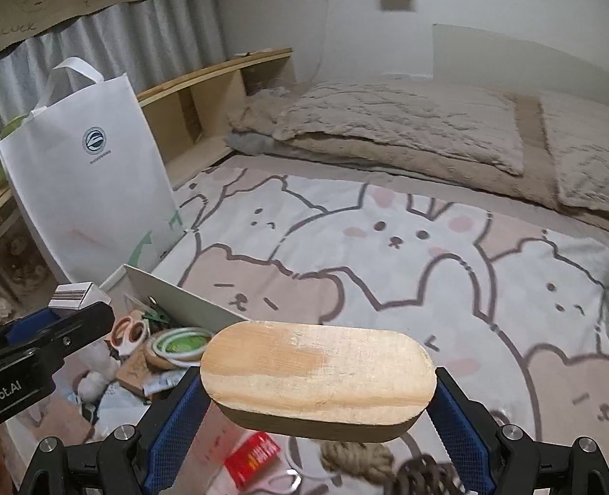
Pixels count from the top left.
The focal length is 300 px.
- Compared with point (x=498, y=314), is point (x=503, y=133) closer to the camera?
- No
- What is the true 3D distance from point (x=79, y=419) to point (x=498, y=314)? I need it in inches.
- 22.9 inches
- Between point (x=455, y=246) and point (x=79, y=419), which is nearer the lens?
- Point (x=79, y=419)
